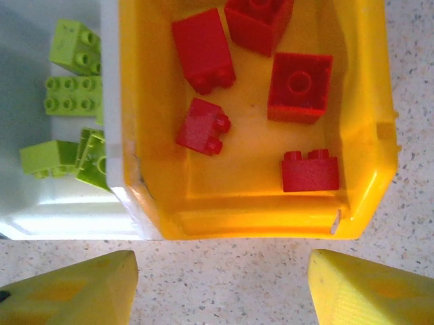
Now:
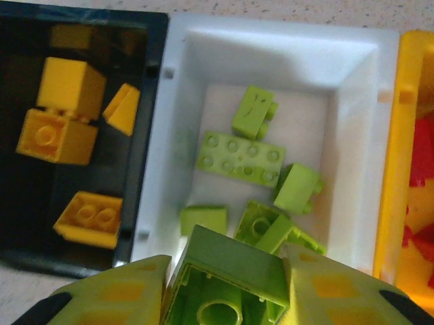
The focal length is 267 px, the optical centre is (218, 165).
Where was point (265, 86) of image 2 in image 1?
[91, 22]
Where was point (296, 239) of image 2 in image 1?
[103, 145]
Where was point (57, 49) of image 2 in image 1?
out of view
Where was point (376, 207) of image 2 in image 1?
[118, 82]
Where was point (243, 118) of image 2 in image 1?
[57, 52]
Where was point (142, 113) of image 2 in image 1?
out of view
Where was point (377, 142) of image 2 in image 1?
[110, 22]
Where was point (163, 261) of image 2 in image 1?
on the gripper
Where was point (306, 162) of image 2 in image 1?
hidden
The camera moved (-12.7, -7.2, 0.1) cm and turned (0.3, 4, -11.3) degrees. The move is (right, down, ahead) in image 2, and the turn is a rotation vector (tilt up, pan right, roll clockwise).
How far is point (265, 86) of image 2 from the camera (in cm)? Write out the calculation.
Match in image 1: (91, 22)
Lens distortion: small
Corrected for the turn = (91, 22) rotated by (-0.3, -4, 11.3) degrees = (100, -5)
Shift in x = 100 - 265 = -165 px
Pixels from centre = 100 - 218 = -118 px
Depth = (focal length * move right - pixels from centre * move ahead) / shift = (267 * (-12.7) - (-118) * 0.1) / (-165) = (-3390.9 - (-11.8)) / (-165) = -3379.1 / (-165) = 20.5 cm
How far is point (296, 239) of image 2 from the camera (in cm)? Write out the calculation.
Match in image 1: (103, 145)
Lens distortion: small
Corrected for the turn = (103, 145) rotated by (-0.3, -4, 11.3) degrees = (87, 121)
Shift in x = 87 - 296 = -209 px
Pixels from centre = 87 - 218 = -131 px
Depth = (focal length * move right - pixels from centre * move ahead) / shift = (267 * (-12.7) - (-131) * 0.1) / (-209) = (-3390.9 - (-13.1)) / (-209) = -3377.8 / (-209) = 16.2 cm
